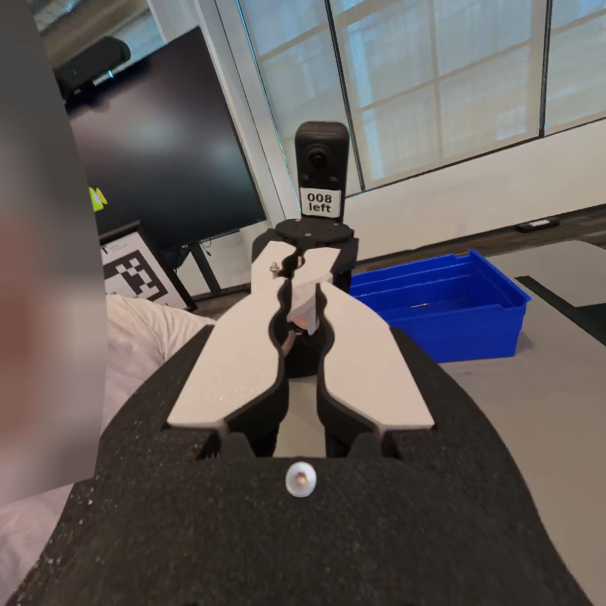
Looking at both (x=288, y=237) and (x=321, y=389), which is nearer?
(x=321, y=389)

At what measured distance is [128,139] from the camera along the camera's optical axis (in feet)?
5.030

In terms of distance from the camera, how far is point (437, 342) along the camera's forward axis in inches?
15.15

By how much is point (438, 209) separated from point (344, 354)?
9.852 ft

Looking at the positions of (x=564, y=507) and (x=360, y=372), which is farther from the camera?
(x=564, y=507)

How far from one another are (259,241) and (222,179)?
1.585 meters

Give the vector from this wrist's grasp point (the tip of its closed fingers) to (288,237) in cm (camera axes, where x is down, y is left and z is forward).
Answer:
(-4.9, 1.2, 8.7)

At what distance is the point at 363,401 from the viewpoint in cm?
6.8

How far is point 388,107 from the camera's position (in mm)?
2349

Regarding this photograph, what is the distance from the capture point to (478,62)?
210.9 centimetres

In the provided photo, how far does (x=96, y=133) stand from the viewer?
5.051 feet

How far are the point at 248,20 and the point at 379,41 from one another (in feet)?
3.804

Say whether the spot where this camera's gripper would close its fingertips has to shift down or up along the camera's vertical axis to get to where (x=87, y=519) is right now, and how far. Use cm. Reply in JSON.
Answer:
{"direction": "down", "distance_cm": 5.0}

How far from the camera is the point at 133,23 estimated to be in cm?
233.3

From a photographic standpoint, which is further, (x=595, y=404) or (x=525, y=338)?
(x=525, y=338)

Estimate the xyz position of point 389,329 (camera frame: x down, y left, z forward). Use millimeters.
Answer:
(10, -31, 92)

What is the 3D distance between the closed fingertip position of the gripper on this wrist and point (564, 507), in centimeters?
31.1

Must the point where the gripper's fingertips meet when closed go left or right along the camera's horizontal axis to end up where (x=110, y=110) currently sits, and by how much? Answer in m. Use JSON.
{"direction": "left", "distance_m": 1.114}

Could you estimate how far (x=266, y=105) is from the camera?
2.449m

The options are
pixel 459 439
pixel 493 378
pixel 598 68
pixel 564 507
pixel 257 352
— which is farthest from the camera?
pixel 598 68

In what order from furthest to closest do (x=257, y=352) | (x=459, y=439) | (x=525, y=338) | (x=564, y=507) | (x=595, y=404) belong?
(x=525, y=338)
(x=595, y=404)
(x=564, y=507)
(x=257, y=352)
(x=459, y=439)

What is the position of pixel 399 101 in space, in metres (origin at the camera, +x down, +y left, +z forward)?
(-1.833, -0.880, 2.313)

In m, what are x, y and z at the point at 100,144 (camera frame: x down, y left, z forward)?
(-0.977, 1.246, 1.567)

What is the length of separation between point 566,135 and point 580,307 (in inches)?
112.45

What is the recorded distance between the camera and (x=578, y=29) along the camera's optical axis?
1930 mm

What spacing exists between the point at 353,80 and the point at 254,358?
3.045 metres

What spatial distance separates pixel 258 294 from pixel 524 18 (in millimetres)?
3335
